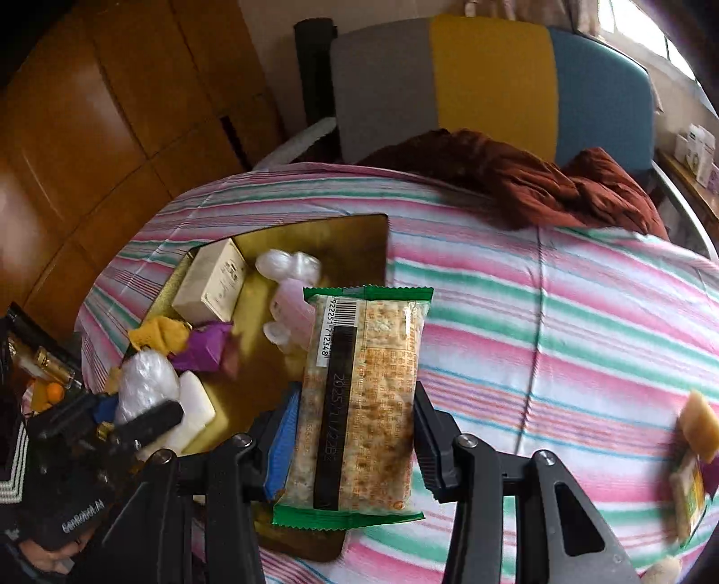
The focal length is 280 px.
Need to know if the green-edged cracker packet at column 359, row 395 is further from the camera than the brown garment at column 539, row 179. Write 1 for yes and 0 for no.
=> 0
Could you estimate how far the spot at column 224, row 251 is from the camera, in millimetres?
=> about 291 mm
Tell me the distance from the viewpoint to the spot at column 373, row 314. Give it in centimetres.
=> about 12.1 cm
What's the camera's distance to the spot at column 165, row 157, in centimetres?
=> about 74.2 cm
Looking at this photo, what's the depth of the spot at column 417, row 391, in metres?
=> about 0.108 m
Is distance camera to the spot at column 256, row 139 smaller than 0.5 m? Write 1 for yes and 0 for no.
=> 0
